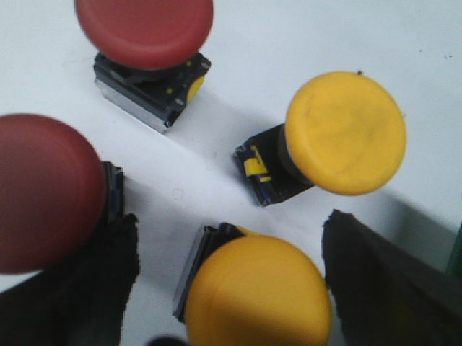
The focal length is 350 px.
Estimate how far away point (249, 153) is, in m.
0.145
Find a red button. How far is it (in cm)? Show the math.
Pixel: (141, 34)
Edges: (86, 34), (207, 34)
Apparent size = 207 - 86 = 121 px
Physical size ≈ 3.3 cm
Distance from the camera = focal length · physical size / apparent size = 350 · 3.3 / 121 = 9.5 cm
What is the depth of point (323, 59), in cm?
19.4
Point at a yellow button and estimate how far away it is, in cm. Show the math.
Pixel: (345, 127)
Edges: (286, 121), (405, 145)
Apparent size = √((405 - 286)² + (145 - 121)²) = 121 px
Physical size ≈ 3.7 cm
Distance from the camera = focal length · physical size / apparent size = 350 · 3.7 / 121 = 10.7 cm
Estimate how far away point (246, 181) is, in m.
0.173
